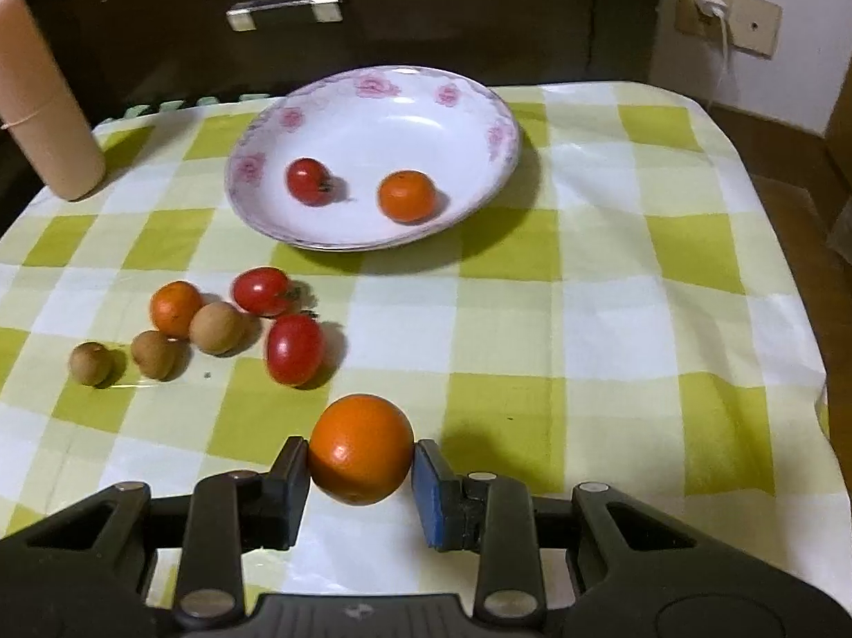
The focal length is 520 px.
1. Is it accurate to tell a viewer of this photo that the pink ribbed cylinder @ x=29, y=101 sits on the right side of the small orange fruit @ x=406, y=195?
no
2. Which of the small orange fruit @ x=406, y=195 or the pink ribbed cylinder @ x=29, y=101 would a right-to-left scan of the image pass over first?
the small orange fruit
